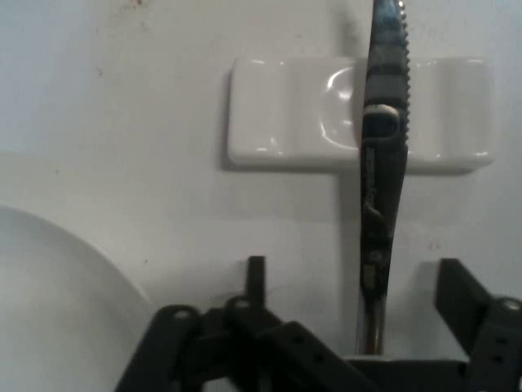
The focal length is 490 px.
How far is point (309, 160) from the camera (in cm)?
18.7
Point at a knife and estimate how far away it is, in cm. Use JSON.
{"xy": [382, 163], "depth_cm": 18.0}
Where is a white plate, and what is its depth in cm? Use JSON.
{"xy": [48, 302], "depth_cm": 19.9}
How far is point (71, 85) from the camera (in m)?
0.20
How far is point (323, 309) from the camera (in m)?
0.20
